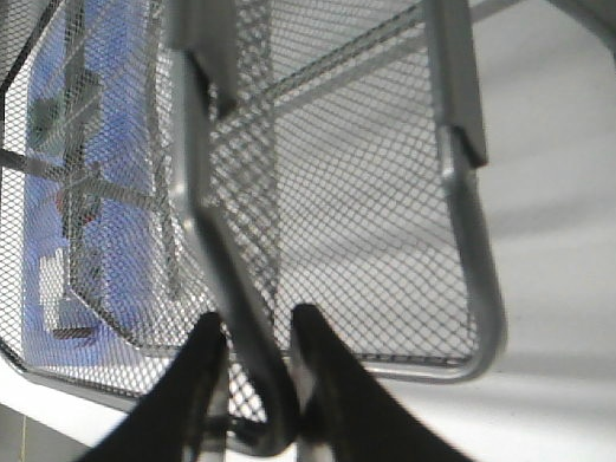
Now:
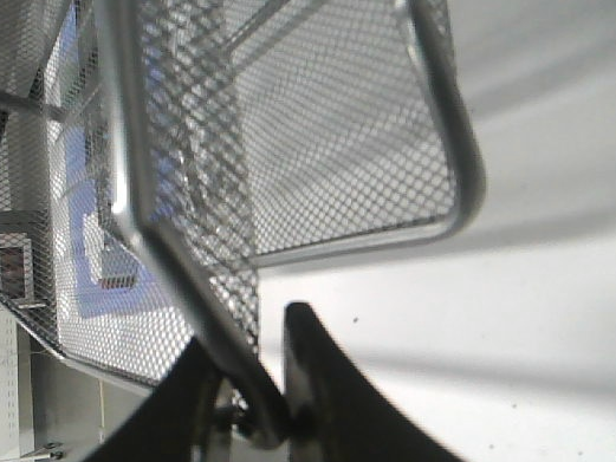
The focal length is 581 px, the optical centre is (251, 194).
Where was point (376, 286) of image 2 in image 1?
hidden
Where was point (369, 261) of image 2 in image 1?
hidden
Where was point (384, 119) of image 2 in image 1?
[392, 255]
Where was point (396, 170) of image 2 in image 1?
[400, 306]
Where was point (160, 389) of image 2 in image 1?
on the gripper
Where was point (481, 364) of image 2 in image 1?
out of view
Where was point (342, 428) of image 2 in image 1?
on the gripper
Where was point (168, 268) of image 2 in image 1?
on the gripper
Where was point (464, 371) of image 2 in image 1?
out of view
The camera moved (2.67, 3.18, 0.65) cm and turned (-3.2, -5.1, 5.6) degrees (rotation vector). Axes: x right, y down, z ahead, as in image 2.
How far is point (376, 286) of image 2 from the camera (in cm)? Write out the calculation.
Same point in image 1: hidden, so can't triangulate
Depth by eye ~ 21.9 cm
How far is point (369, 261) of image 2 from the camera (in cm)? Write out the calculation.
Same point in image 1: hidden, so can't triangulate
Depth by eye ~ 22.2 cm
